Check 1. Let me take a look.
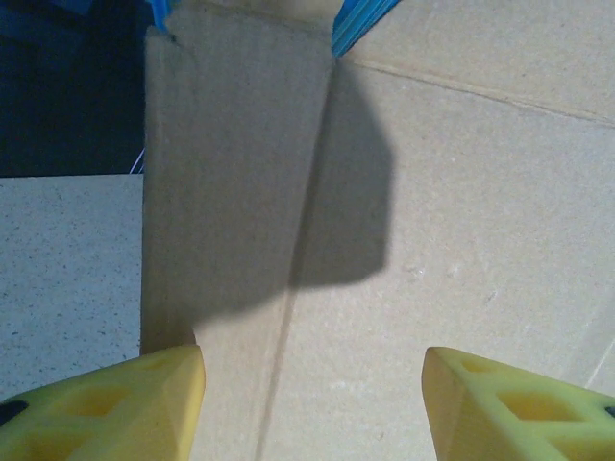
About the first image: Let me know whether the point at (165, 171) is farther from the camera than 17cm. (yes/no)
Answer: No
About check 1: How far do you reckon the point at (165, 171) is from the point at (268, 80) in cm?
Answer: About 2.9cm, straight-line.
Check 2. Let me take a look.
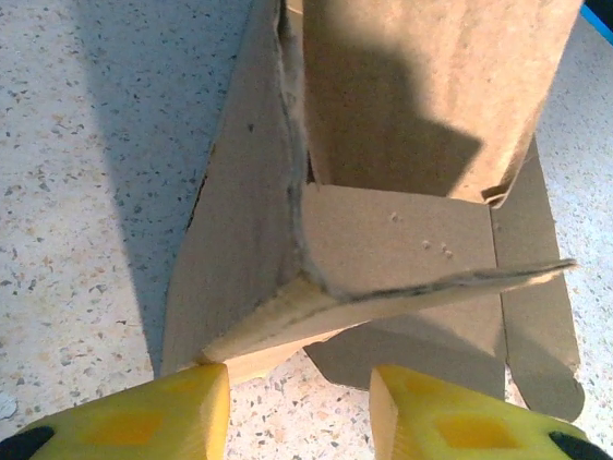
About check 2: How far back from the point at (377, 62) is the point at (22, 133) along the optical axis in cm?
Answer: The point at (22, 133) sits 10.7cm further back.
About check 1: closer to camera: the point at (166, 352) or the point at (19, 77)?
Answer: Should be the point at (166, 352).
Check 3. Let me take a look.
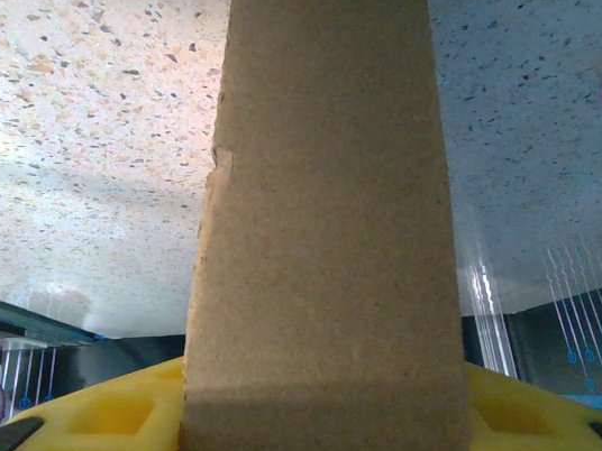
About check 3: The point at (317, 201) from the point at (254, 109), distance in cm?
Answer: Looks like 2.2cm.
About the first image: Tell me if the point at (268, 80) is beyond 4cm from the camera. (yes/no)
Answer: Yes
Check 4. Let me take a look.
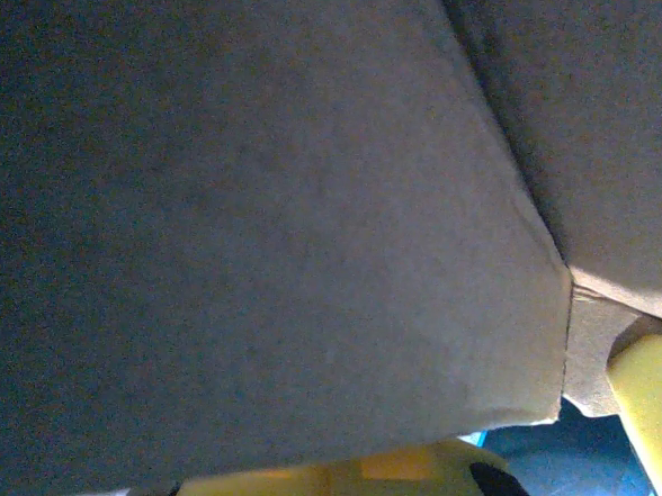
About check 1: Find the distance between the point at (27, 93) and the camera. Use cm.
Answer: Roughly 36.6cm from the viewpoint.
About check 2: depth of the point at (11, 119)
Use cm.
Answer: Close to 16.9cm.
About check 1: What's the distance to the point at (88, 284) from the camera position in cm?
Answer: 39.6cm from the camera.
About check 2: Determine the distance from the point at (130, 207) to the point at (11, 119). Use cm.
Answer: roughly 6.0cm
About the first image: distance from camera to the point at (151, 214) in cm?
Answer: The camera is 8.1cm from the point at (151, 214).
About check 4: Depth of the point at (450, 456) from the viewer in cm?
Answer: 6.5cm or so.
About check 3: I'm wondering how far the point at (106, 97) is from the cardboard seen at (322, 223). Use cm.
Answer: Straight line: 10.2cm.
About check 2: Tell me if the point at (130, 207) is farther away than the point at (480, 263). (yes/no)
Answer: No
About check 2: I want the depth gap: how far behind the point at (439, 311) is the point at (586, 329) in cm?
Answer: Close to 4.8cm.
